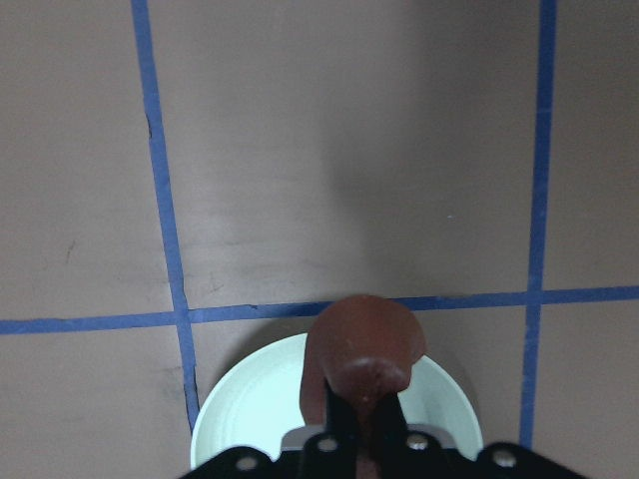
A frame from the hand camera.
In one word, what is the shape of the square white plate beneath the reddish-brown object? Round
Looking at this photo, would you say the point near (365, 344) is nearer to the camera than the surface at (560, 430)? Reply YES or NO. YES
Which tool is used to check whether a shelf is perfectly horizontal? A spirit level
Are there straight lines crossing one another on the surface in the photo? Yes, straight lines cross one another on the surface.
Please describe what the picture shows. A dark gripper is positioned at a reddish-brown object over a round white dish, on a greyish surface marked with blue lines.
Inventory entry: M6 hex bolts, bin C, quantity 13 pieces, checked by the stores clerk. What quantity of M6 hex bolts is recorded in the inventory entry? 13 pieces
